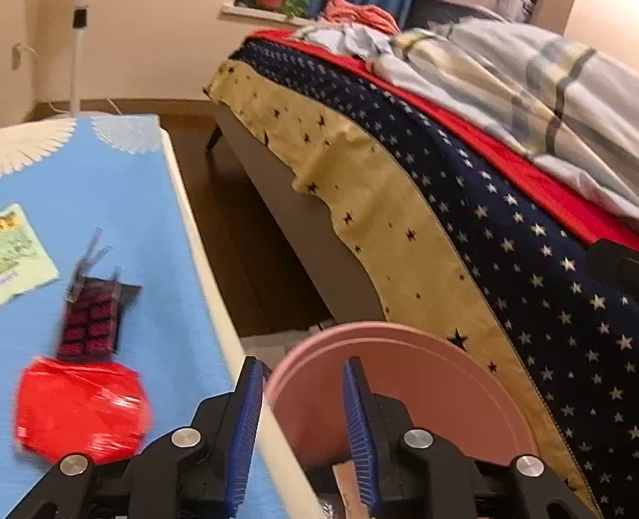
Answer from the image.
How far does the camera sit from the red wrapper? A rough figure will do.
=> From the lens, the red wrapper is about 6 inches away.
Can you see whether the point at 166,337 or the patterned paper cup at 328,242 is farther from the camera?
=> I can't find the patterned paper cup in this picture.
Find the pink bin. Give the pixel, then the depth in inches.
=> 432,364, 14 inches
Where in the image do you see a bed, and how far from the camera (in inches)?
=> 517,255, 11 inches
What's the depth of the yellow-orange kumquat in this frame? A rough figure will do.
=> I can't tell, because I don't see any yellow-orange kumquat.
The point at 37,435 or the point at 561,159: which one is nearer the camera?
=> The nearer to the camera, of the point at 37,435 and the point at 561,159, is the point at 37,435.
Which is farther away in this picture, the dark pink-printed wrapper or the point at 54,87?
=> In terms of distance to the camera, between the dark pink-printed wrapper and the point at 54,87 the larger belongs to the point at 54,87.
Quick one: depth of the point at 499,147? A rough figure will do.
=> Measured from the camera, the point at 499,147 is 15 inches away.
